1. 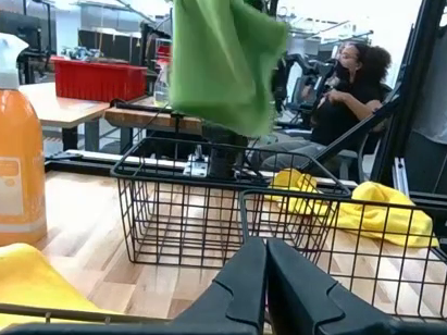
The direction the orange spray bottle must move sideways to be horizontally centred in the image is right.
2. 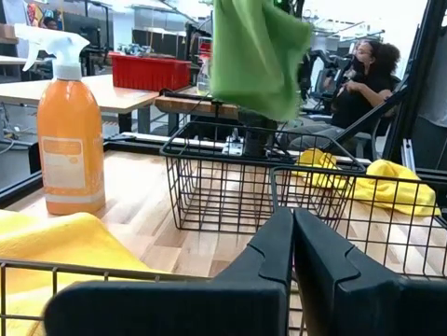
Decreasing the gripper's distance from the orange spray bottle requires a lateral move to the left.
